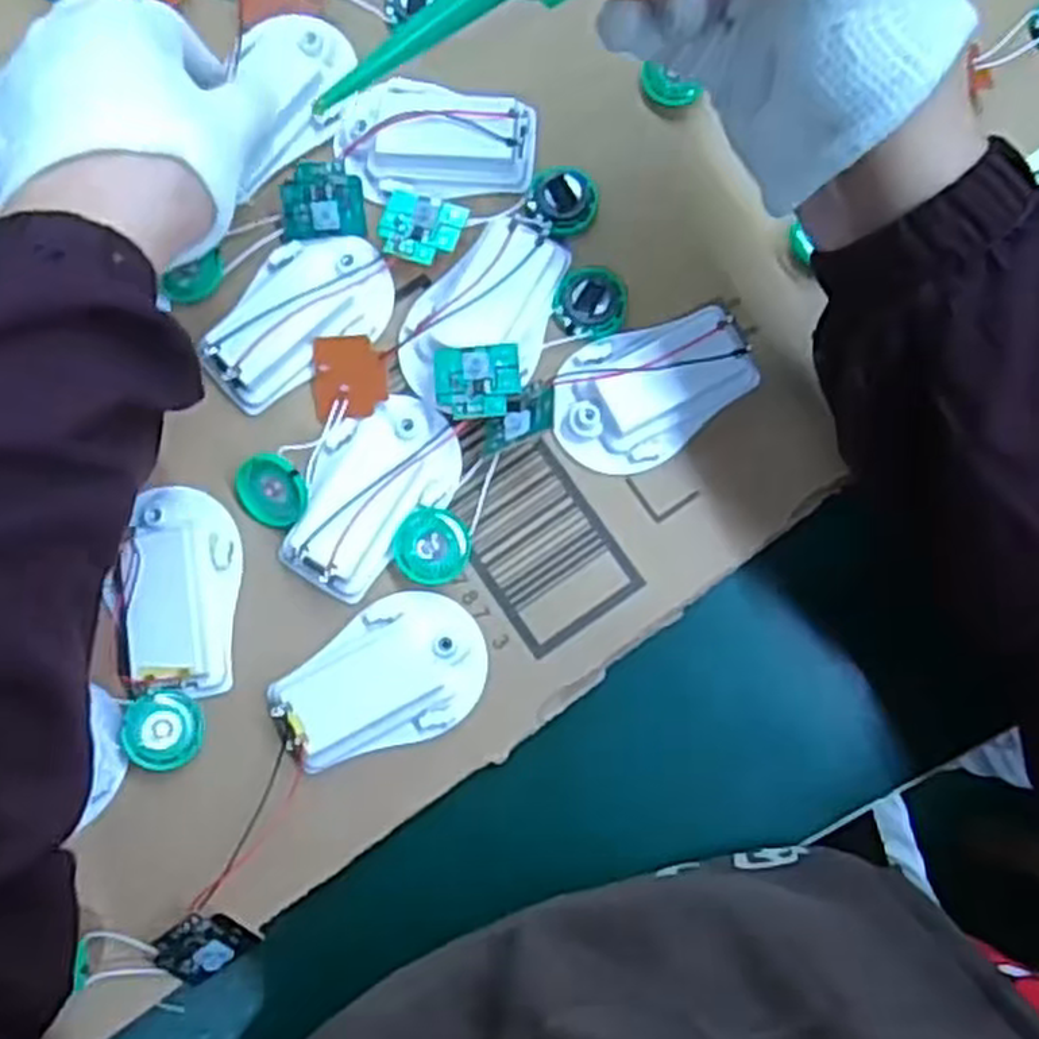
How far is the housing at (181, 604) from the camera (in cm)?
35.4
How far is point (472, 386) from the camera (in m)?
0.355
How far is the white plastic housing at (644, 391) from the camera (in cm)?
36.2
